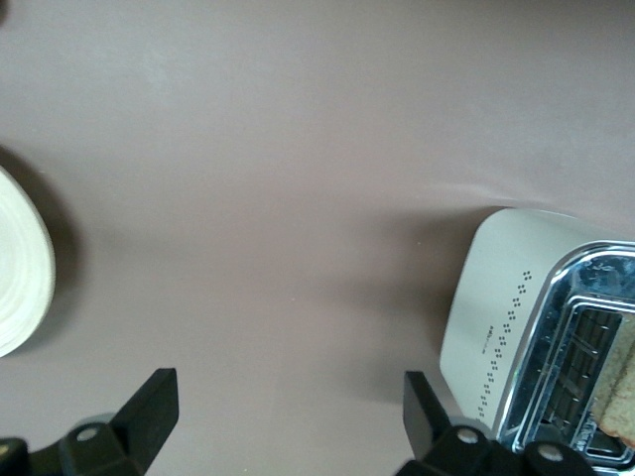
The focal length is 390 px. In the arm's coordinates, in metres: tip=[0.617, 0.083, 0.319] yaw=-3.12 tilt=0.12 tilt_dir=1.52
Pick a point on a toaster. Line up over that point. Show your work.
Toaster: at (543, 301)
Going straight down, the gripper lands at: (310, 228)
Gap right in the image ≈ 0.195 m
Gap up in the image ≈ -0.028 m
Image right, in the arm's axes = (cos(yaw), sin(yaw)) = (cos(-3.12), sin(-3.12)) = (-1.000, -0.022)
Image up, in the arm's axes = (-sin(yaw), cos(yaw)) = (0.022, -1.000)
Move = gap right * image right + gap up * image up = 0.195 * (-1.000, -0.022) + (-0.028) * (0.022, -1.000) = (-0.196, 0.024) m
New position = tip + move = (0.617, 0.083) + (-0.196, 0.024) = (0.421, 0.107) m
Length of the move = sqrt((-0.196)^2 + 0.024^2) = 0.197 m
Lined up before moving (within 0.02 m)? 0.197 >= 0.02, so no
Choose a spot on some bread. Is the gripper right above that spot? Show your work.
Bread: at (613, 406)
Going straight down, the gripper lands at: (310, 228)
Gap right in the image ≈ 0.263 m
Gap up in the image ≈ -0.122 m
Image right, in the arm's axes = (cos(yaw), sin(yaw)) = (cos(-3.12), sin(-3.12)) = (-1.000, -0.022)
Image up, in the arm's axes = (-sin(yaw), cos(yaw)) = (0.022, -1.000)
Move = gap right * image right + gap up * image up = 0.263 * (-1.000, -0.022) + (-0.122) * (0.022, -1.000) = (-0.266, 0.116) m
New position = tip + move = (0.617, 0.083) + (-0.266, 0.116) = (0.351, 0.199) m
Length of the move = sqrt((-0.266)^2 + 0.116^2) = 0.290 m
Lined up (within 0.02 m)? 0.290 >= 0.02, so no
